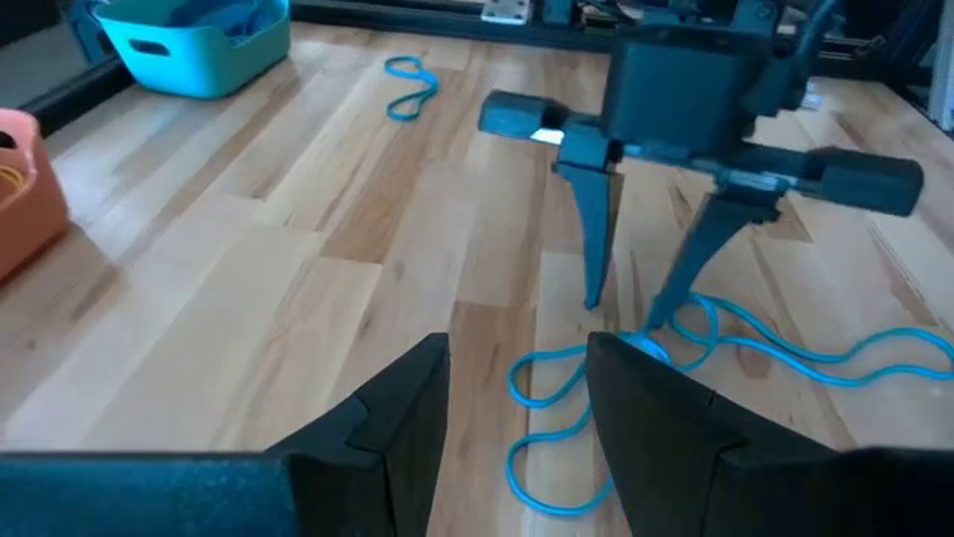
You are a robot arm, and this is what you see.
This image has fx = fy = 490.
1. Once the photo is flipped left to right, which side of the frame holds the orange basket at (35, 221), left or right?
Right
2. Suppose the teal basket at (197, 60) and a cup placed at the exact middle of the image trade positions. Which way does the cup travel, right or left?
Left
3. Rotating the image by a half turn, which half holds the teal basket at (197, 60), right or left?
Right
